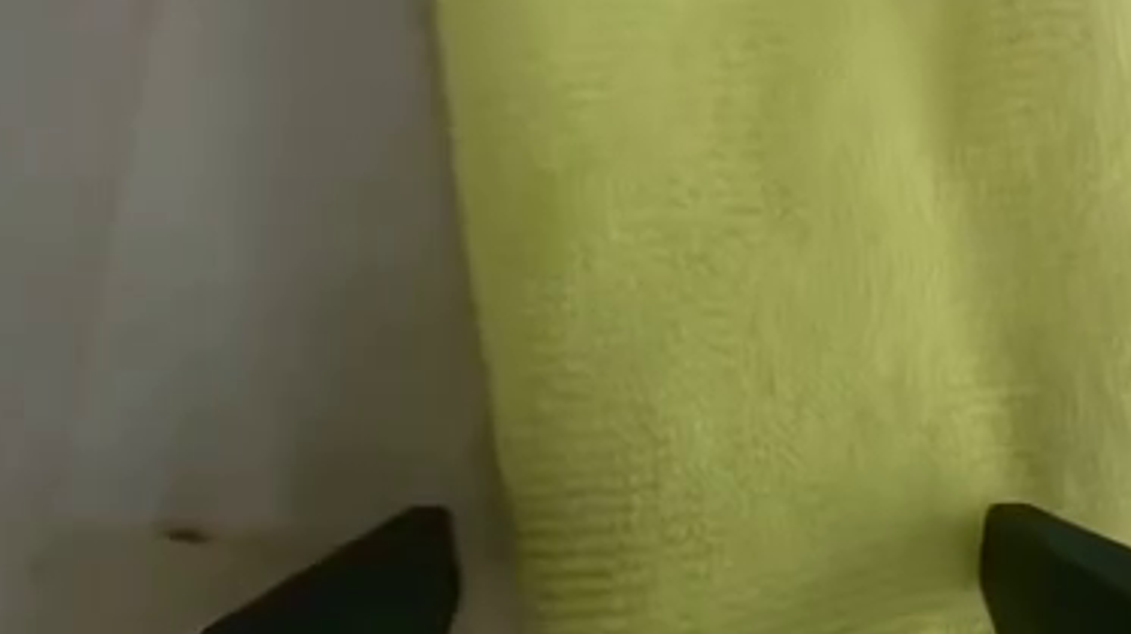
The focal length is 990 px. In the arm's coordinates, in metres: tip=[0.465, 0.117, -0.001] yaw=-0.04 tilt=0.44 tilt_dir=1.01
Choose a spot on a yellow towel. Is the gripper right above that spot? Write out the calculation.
Yellow towel: at (853, 92)
Spot straight below the gripper: (743, 540)
Error right in the image ~ 0.015 m
Error up in the image ~ 0.052 m
Image right, in the arm's axes = (cos(yaw), sin(yaw)) = (cos(-0.04), sin(-0.04)) = (0.999, -0.040)
Image up, in the arm's axes = (-sin(yaw), cos(yaw)) = (0.040, 0.999)
Move = error right * image right + error up * image up = 0.015 * (0.999, -0.040) + 0.052 * (0.040, 0.999) = (0.017, 0.051) m
Goal = tip + move = (0.465, 0.117) + (0.017, 0.051) = (0.482, 0.168) m
Distance to move = sqrt(0.017**2 + 0.051**2) = 0.054 m
Lined up (within 0.02 m)? 0.054 >= 0.02, so no
